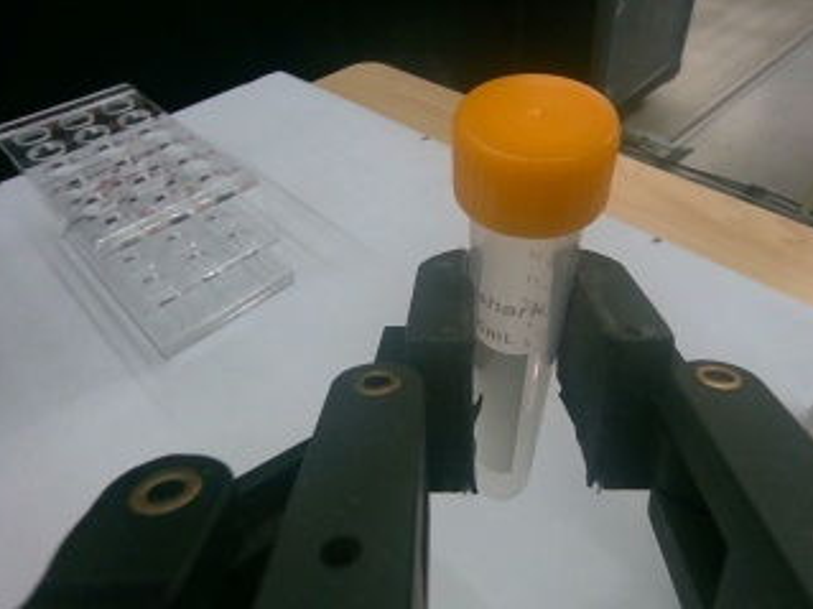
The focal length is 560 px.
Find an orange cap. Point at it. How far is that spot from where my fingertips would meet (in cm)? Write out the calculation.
Where the fingertips would meet: at (520, 335), depth ≈ 11.2 cm
Orange cap: at (533, 121), depth ≈ 6.1 cm
Forward = object depth − fingertip depth = 6.1 − 11.2 = -5.1 cm
Right of the fingertips ≈ -0.2 cm
Down from the fingertips ≈ -2.7 cm
Straight-line distance = √(forward² + right² + down²) = √((-5.1)² + (-0.2)² + (-2.7)²) = 5.8 cm
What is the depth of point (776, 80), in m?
2.052
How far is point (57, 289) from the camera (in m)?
0.325
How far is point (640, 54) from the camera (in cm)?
165.0
